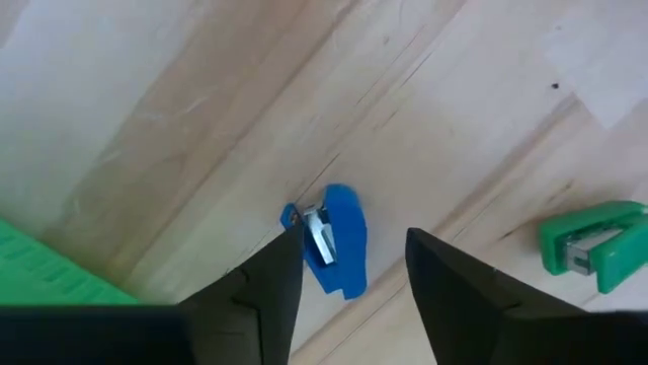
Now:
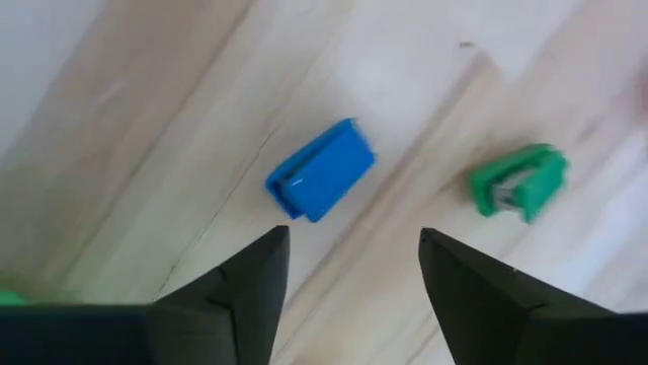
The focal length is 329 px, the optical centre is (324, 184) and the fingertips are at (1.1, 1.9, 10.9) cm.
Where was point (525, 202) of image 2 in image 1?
[602, 268]
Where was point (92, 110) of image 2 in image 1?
[179, 116]
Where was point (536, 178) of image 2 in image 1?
[620, 243]
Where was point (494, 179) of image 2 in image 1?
[569, 235]
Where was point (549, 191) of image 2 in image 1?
[635, 264]
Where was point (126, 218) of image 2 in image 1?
[192, 219]
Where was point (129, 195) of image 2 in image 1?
[198, 198]
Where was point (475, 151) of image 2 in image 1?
[550, 200]
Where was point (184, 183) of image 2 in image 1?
[248, 193]
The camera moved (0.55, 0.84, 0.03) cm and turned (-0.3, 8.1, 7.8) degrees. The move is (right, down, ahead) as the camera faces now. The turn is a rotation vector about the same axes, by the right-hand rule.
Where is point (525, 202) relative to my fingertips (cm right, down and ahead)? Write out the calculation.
In image 1: (602, 268)
Lens distortion: small
Corrected for the turn = (602, 268) rotated by (0.3, -8.1, -7.8) degrees = (538, 226)
Shift in y = 226 − 202 = 24 px
Pixels from centre = 226 − 184 = 42 px
Depth = (focal length × move down − pixels from centre × move ahead) / shift = (329 × 0.84 − 42 × 0.03) / 24 = (276.36 − 1.26) / 24 = 275.1 / 24 = 11.5 cm
Right of the camera = (x − centre x) × depth / focal length = (525 − 324) × 11.5 / 329 = 7.0 cm
Down from the camera = (y − centre y) × depth / focal length = (202 − 184) × 11.5 / 329 = 0.6 cm
Offset = (right, down, depth) − fingertips = (7.0, 0.6, 11.5) − (1.1, 1.9, 10.9) = (5.9, -1.3, 0.6) cm
Is that point where the fingertips would close? no
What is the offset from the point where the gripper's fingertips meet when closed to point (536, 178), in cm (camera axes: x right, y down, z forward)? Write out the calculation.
In image 1: (620, 243)
Lens distortion: small
Corrected for the turn = (620, 243) rotated by (0.3, -8.1, -7.8) degrees = (549, 202)
Shift in y = 202 − 178 = 24 px
Pixels from centre = 202 − 184 = 18 px
Depth = (focal length × move down − pixels from centre × move ahead) / shift = (329 × 0.84 − 18 × 0.03) / 24 = (276.36 − 0.54) / 24 = 275.82 / 24 = 11.5 cm
Right of the camera = (x − centre x) × depth / focal length = (536 − 324) × 11.5 / 329 = 7.4 cm
Down from the camera = (y − centre y) × depth / focal length = (178 − 184) × 11.5 / 329 = -0.2 cm
Offset = (right, down, depth) − fingertips = (7.4, -0.2, 11.5) − (1.1, 1.9, 10.9) = (6.3, -2.1, 0.6) cm
Is that point where the fingertips would close? no
